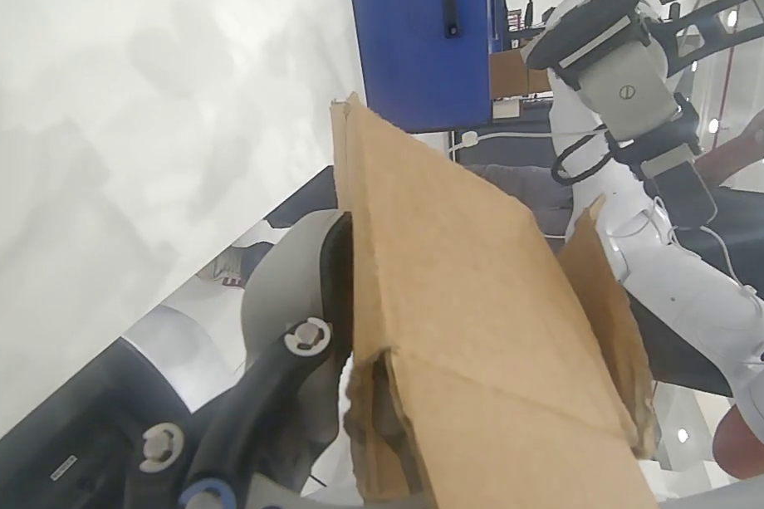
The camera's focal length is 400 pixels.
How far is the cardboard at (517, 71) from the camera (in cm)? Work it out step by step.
True size ≈ 8.5 cm
Opposite edges: (515, 49), (521, 95)
Size in the image = √((521 − 515)² + (95 − 49)²) = 46 px
Depth = focal length × true size / size in the image = 400 × 8.5 / 46 = 73.9 cm
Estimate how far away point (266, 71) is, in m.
0.372
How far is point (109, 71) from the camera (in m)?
0.227
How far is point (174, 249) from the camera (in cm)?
27.7
